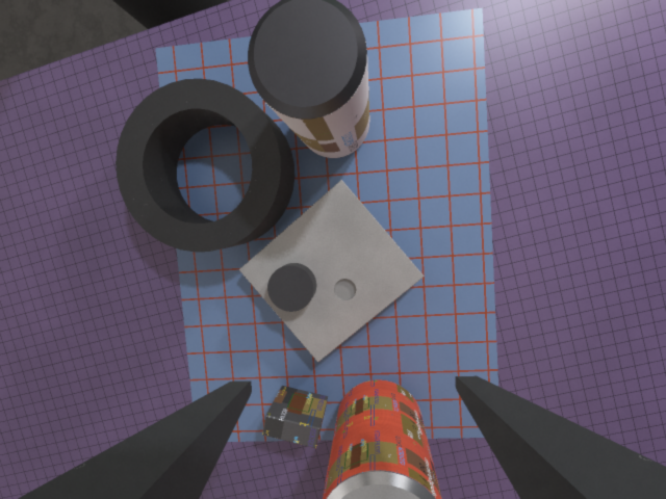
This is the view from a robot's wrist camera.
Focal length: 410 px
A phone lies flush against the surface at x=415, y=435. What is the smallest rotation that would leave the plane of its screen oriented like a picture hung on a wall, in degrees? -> 1°.
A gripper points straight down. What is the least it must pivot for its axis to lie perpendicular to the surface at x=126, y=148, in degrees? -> 0°.
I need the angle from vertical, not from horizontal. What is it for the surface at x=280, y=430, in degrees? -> 90°.
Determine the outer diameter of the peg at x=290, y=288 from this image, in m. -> 0.033 metres.
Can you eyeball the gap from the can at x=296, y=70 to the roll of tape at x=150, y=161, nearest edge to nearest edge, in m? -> 0.012 metres.
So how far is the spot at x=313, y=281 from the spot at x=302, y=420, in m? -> 0.097 metres.
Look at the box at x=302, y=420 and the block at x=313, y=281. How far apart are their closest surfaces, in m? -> 0.033 metres.
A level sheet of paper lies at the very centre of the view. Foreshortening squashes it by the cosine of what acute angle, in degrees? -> 7°.
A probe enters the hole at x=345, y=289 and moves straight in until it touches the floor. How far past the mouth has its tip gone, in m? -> 0.004 metres.
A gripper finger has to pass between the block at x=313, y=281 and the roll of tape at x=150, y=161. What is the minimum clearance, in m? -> 0.010 metres.
